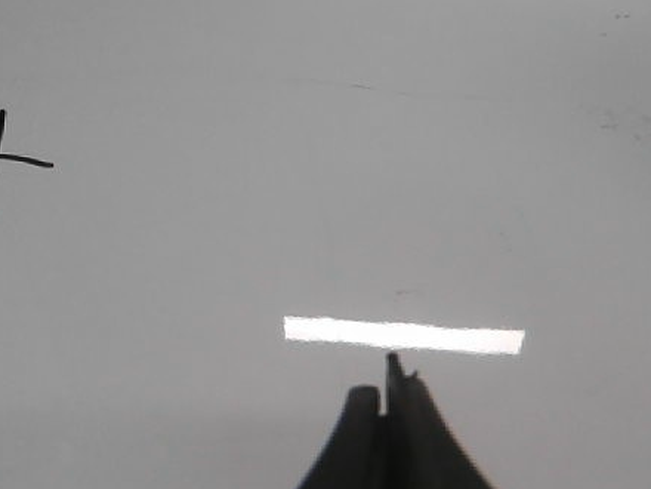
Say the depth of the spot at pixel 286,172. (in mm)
Maybe 345 mm.

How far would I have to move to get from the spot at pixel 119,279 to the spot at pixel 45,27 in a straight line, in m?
Around 0.128 m.

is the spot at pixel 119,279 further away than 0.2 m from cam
Yep.

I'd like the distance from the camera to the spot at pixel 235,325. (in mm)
Depth: 331 mm.

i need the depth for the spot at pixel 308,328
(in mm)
Somewhere near 330 mm.

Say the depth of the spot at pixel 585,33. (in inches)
I'd estimate 14.0 in.

